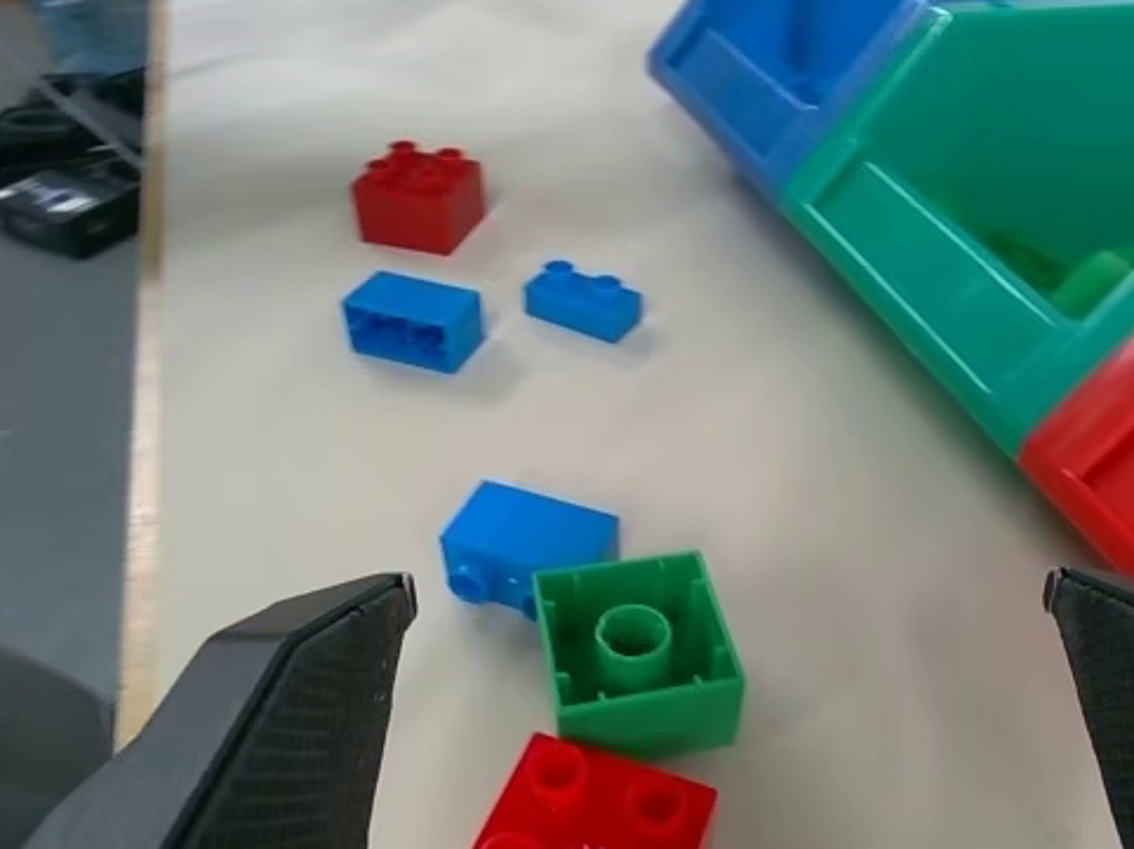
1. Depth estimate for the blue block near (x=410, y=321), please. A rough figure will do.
Estimated at 24 centimetres.
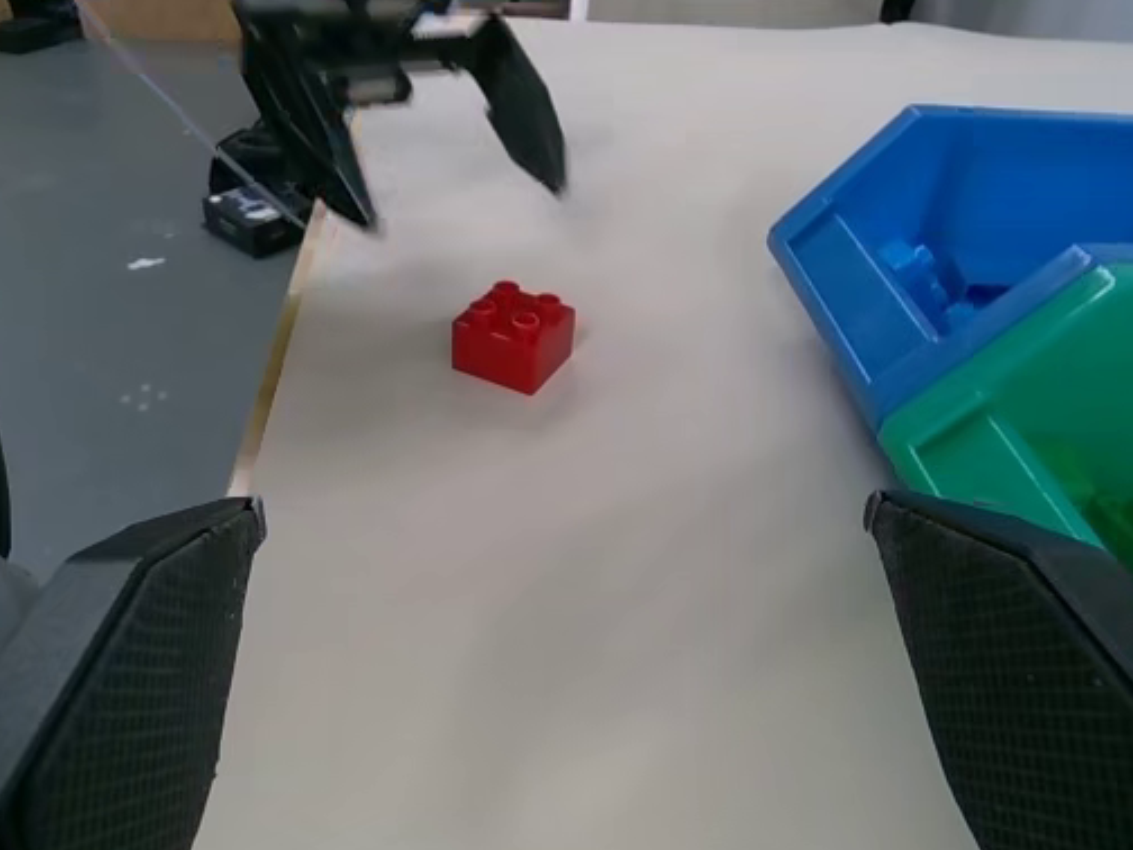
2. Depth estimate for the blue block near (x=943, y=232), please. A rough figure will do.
Estimated at 33 centimetres.
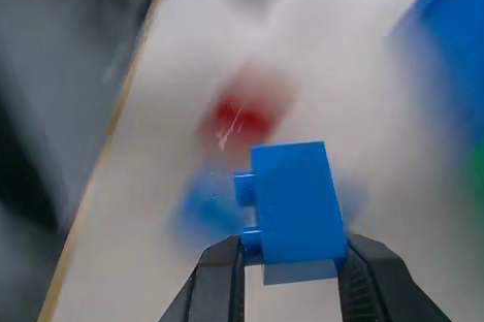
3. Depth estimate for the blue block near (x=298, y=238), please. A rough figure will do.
Estimated at 9 centimetres.
